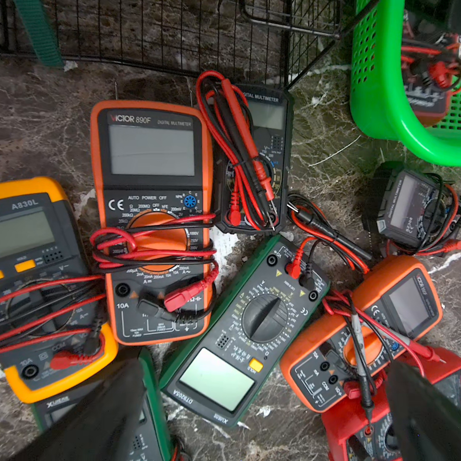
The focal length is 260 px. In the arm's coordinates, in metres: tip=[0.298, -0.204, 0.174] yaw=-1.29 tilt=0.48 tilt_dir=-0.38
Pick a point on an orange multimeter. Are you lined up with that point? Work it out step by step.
Orange multimeter: at (151, 140)
Spot straight below the gripper: (213, 269)
Gap right in the picture ≈ -0.046 m
Gap up in the picture ≈ 0.102 m
Picture right, in the arm's axes = (cos(yaw), sin(yaw)) = (cos(-1.29), sin(-1.29)) = (0.277, -0.961)
Picture up, in the arm's axes = (-sin(yaw), cos(yaw)) = (0.961, 0.277)
Move = gap right · picture right + gap up · picture up = -0.046 · (0.277, -0.961) + 0.102 · (0.961, 0.277) = (0.085, 0.072) m
Goal = tip + move = (0.298, -0.204) + (0.085, 0.072) = (0.383, -0.132) m
Distance to move = √(0.085² + 0.072²) = 0.111 m
Lined up (within 0.02 m)? 0.111 ≥ 0.02, so no
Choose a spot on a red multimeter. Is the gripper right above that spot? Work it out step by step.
Red multimeter: at (346, 421)
Spot straight below the gripper: (213, 269)
Gap right in the picture ≈ 0.121 m
Gap up in the picture ≈ -0.140 m
Picture right, in the arm's axes = (cos(yaw), sin(yaw)) = (cos(-1.29), sin(-1.29)) = (0.277, -0.961)
Picture up, in the arm's axes = (-sin(yaw), cos(yaw)) = (0.961, 0.277)
Move = gap right · picture right + gap up · picture up = 0.121 · (0.277, -0.961) + (-0.140) · (0.961, 0.277) = (-0.101, -0.155) m
Goal = tip + move = (0.298, -0.204) + (-0.101, -0.155) = (0.197, -0.359) m
Distance to move = √((-0.101)² + (-0.155)²) = 0.185 m
Lined up (within 0.02 m)? 0.185 ≥ 0.02, so no
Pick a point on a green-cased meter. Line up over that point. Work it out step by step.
Green-cased meter: at (215, 373)
Spot straight below the gripper: (213, 269)
Gap right in the picture ≈ -0.001 m
Gap up in the picture ≈ -0.084 m
Picture right, in the arm's axes = (cos(yaw), sin(yaw)) = (cos(-1.29), sin(-1.29)) = (0.277, -0.961)
Picture up, in the arm's axes = (-sin(yaw), cos(yaw)) = (0.961, 0.277)
Move = gap right · picture right + gap up · picture up = -0.001 · (0.277, -0.961) + (-0.084) · (0.961, 0.277) = (-0.081, -0.022) m
Goal = tip + move = (0.298, -0.204) + (-0.081, -0.022) = (0.217, -0.226) m
Distance to move = √((-0.081)² + (-0.022)²) = 0.084 m
Lined up before moving (within 0.02 m)? 0.084 ≥ 0.02, so no
